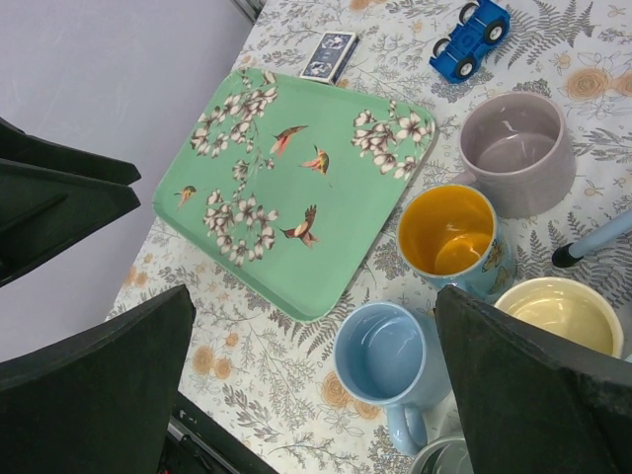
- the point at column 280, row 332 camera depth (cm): 54.2
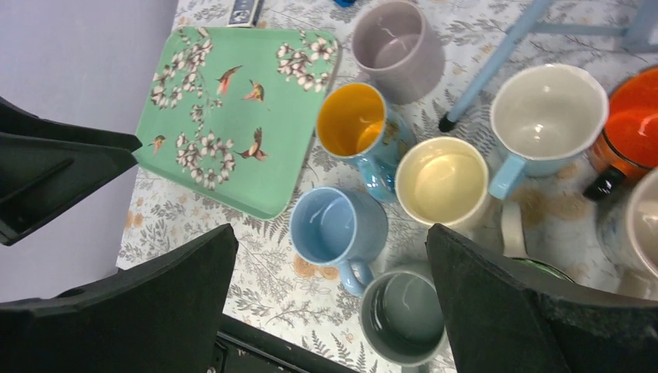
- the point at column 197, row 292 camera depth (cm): 10.8
